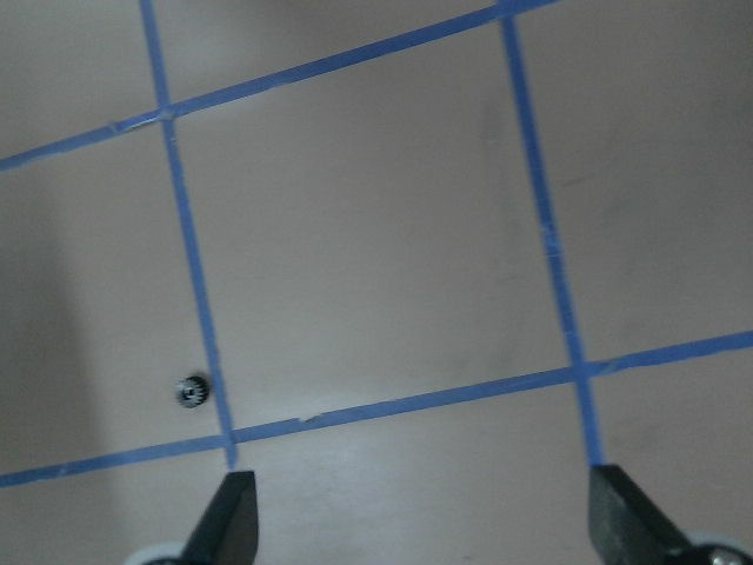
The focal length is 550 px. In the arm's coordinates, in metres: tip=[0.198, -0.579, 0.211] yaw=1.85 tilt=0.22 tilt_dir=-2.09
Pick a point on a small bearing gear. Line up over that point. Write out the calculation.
Small bearing gear: at (192, 391)
Going straight down, the gripper lands at: (446, 381)
Offset right in the image ~ -0.182 m
Offset up in the image ~ -0.007 m
Image right, in the arm's axes = (cos(yaw), sin(yaw)) = (cos(1.85), sin(1.85)) = (-0.276, 0.961)
Image up, in the arm's axes = (-sin(yaw), cos(yaw)) = (-0.961, -0.276)
Move = offset right * image right + offset up * image up = -0.182 * (-0.276, 0.961) + (-0.007) * (-0.961, -0.276) = (0.057, -0.173) m
Goal = tip + move = (0.198, -0.579) + (0.057, -0.173) = (0.255, -0.752) m
Distance to move = sqrt(0.057**2 + (-0.173)**2) = 0.182 m
Lined up before moving (within 0.02 m)? 0.182 >= 0.02, so no
